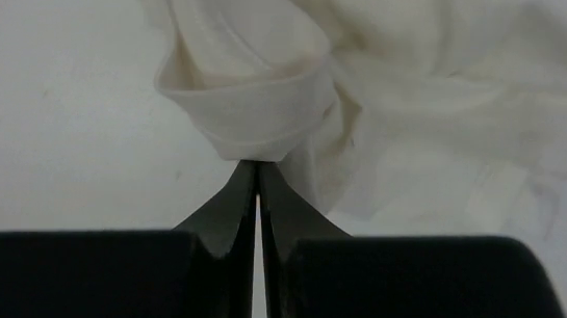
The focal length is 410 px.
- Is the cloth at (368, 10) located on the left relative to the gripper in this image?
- No.
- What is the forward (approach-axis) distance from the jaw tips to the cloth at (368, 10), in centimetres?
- About 8.7 cm.
